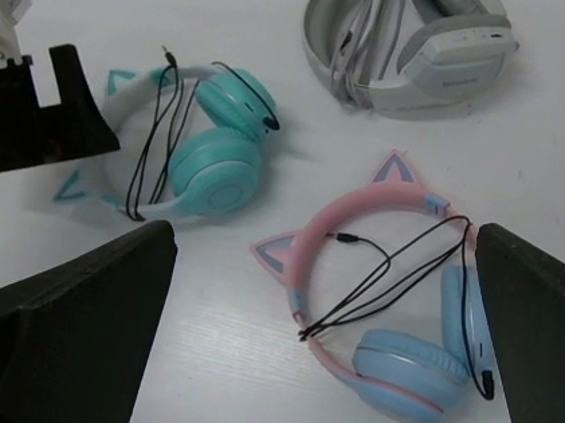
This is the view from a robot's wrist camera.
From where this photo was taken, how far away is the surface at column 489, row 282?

134 millimetres

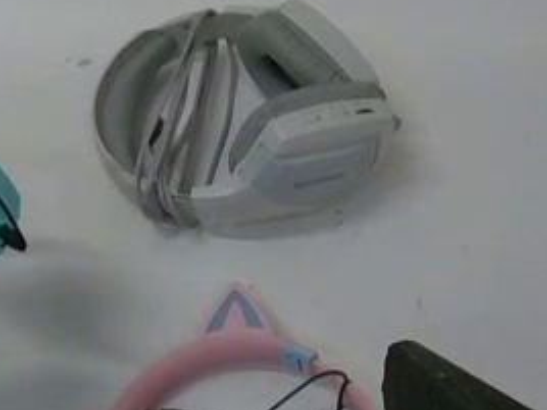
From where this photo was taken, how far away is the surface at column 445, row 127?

646 millimetres

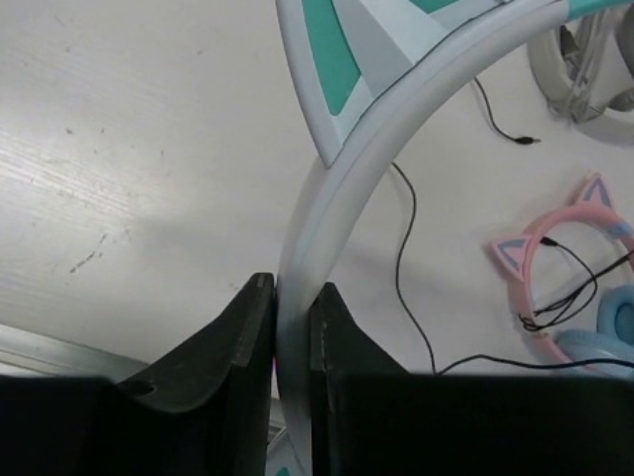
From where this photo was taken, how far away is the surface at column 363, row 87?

114 millimetres

